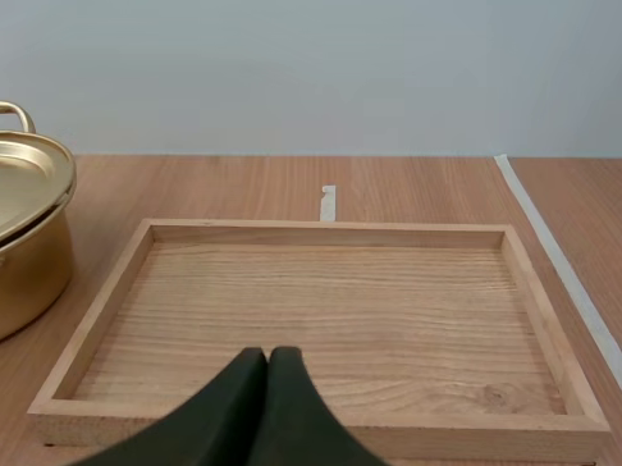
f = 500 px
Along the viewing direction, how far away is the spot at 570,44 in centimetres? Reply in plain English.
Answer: The spot at 570,44 is at a depth of 40.8 cm.
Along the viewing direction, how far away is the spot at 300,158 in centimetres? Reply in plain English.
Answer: The spot at 300,158 is at a depth of 47.9 cm.
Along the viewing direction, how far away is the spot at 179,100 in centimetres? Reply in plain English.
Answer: The spot at 179,100 is at a depth of 45.8 cm.
